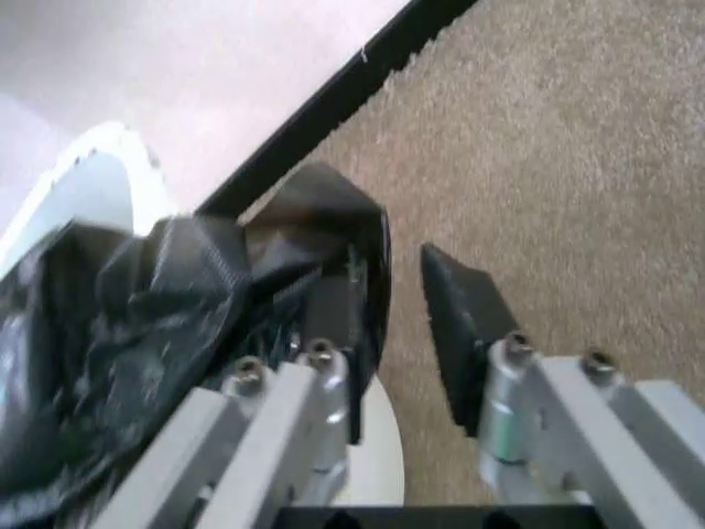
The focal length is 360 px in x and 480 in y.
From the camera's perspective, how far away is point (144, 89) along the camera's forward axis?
430mm

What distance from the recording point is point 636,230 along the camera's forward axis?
280mm

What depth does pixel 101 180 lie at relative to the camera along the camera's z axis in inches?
8.41

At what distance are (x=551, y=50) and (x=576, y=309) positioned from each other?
8.23 inches

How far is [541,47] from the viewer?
372 millimetres

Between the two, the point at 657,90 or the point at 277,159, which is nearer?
the point at 657,90

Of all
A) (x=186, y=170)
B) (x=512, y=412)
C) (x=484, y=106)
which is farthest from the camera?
(x=186, y=170)

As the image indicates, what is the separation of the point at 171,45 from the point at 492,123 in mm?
363

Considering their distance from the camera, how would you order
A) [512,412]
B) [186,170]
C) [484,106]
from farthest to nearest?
[186,170], [484,106], [512,412]

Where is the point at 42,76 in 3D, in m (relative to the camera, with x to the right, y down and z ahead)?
(-0.342, -0.157, 0.395)

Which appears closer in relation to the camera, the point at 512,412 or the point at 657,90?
the point at 512,412

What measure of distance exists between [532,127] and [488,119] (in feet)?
0.15

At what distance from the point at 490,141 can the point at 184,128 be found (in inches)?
15.06

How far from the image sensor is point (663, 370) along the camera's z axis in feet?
0.81

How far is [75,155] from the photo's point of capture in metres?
0.22

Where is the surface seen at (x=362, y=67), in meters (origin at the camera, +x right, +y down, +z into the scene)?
(0.017, -0.195, 0.472)

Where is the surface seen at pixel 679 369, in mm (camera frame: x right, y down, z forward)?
(225, 54, 243)

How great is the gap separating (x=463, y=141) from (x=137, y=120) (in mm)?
401

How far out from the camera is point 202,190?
1.793ft

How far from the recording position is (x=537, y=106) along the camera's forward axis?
1.167 ft

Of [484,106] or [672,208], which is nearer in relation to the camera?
[672,208]

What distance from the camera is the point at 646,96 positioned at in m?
0.30

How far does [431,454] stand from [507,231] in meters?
0.17
